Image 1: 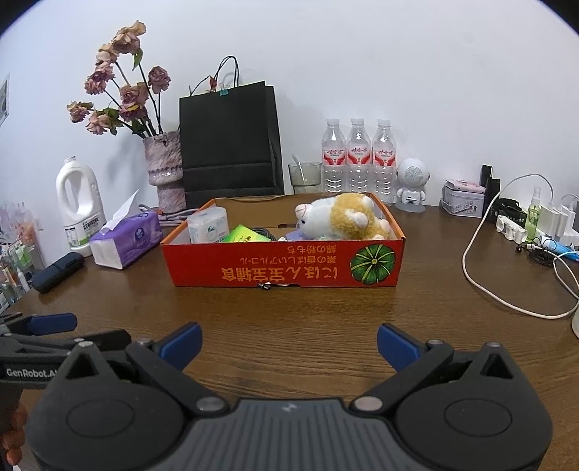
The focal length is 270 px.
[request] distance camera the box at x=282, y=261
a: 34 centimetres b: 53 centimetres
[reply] a
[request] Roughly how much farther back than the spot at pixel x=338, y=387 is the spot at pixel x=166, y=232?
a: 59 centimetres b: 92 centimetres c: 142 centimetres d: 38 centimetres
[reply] d
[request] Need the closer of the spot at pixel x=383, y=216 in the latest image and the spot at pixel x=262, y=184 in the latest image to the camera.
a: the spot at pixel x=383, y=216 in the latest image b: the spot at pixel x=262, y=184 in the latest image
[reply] a
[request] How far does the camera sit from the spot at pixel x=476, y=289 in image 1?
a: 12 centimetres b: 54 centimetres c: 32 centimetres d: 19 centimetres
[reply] c
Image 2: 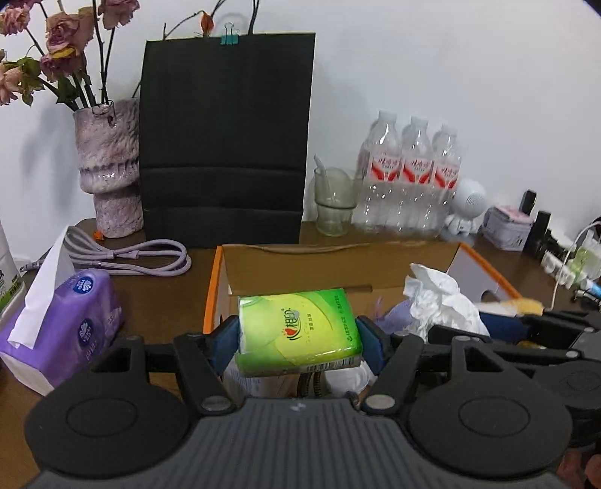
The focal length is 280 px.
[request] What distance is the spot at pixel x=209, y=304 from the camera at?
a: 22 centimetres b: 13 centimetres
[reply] a
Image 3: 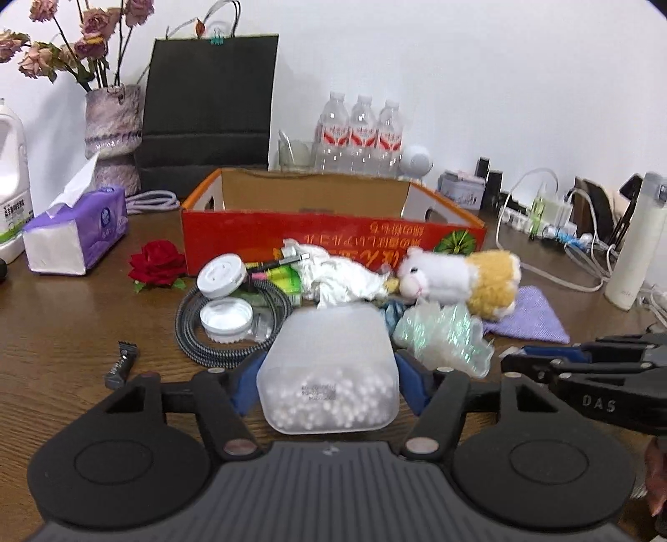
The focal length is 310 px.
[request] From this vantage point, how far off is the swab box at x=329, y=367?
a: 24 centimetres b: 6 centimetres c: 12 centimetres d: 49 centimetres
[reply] c
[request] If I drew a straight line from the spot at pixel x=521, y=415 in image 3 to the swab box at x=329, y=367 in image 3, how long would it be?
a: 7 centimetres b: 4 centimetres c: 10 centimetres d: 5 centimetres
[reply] a
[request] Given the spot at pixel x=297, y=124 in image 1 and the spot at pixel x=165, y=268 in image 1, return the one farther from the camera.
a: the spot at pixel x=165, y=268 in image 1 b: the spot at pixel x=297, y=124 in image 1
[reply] b
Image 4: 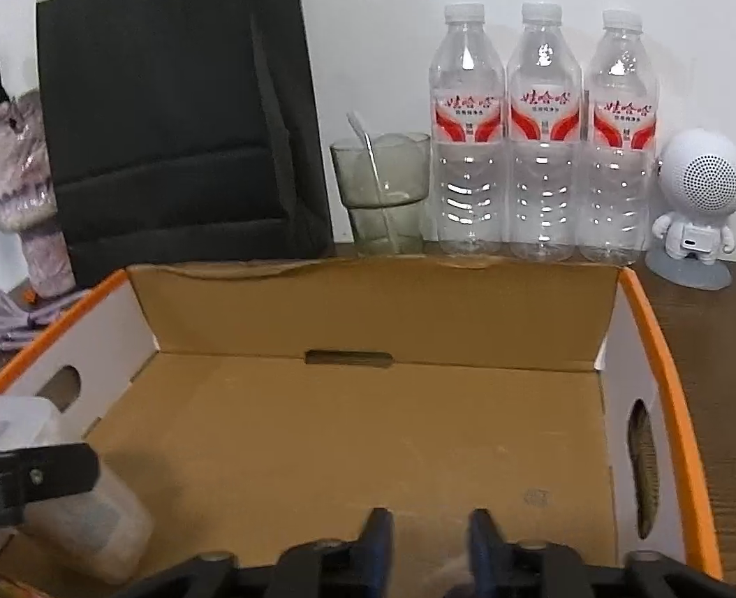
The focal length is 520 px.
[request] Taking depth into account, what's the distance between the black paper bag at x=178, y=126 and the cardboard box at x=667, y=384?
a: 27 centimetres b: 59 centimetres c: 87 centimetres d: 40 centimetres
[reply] d
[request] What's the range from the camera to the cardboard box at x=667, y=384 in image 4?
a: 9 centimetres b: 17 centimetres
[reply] b
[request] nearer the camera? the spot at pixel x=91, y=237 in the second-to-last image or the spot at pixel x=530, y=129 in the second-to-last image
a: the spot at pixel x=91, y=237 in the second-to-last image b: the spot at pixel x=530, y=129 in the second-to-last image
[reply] a
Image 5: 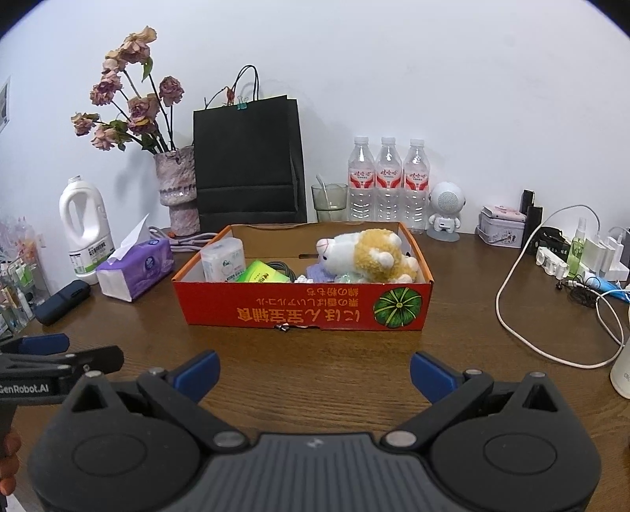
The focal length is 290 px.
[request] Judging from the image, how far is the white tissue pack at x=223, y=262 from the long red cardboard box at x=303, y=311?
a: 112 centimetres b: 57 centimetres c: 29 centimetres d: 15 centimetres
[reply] d
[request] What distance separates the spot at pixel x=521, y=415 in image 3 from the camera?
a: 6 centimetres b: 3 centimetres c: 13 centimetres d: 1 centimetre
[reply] a
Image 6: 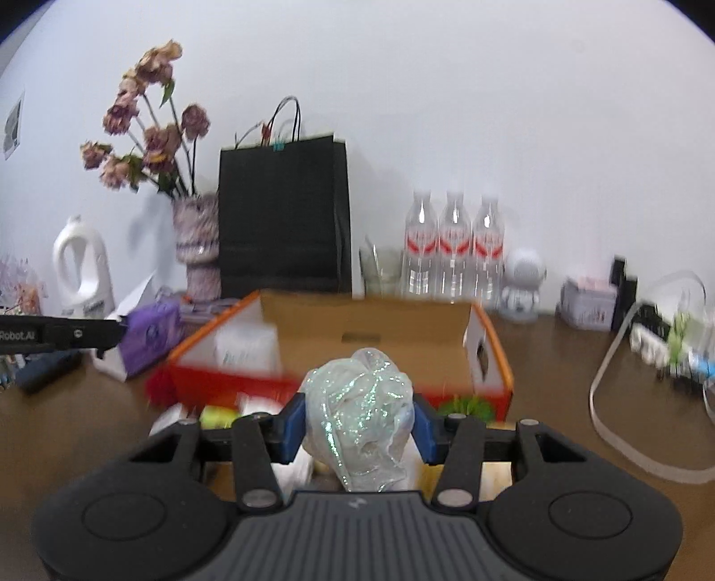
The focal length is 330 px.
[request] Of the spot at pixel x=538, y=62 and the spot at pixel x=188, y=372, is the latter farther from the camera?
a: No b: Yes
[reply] a
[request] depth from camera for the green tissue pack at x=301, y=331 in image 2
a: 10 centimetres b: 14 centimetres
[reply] b
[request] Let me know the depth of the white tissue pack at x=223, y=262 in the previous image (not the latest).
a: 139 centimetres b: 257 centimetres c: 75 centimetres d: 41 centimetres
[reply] d
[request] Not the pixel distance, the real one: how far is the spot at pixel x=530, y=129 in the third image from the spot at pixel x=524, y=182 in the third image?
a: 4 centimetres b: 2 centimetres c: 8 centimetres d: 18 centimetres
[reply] d
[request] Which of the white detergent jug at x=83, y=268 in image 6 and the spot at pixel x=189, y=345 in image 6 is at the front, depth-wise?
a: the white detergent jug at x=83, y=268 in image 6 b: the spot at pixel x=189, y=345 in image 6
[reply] b
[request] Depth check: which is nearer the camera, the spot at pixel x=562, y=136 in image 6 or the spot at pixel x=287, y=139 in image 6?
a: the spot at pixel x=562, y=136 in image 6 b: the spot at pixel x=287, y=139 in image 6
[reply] a
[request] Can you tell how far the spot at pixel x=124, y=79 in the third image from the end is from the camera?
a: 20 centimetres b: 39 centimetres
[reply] b
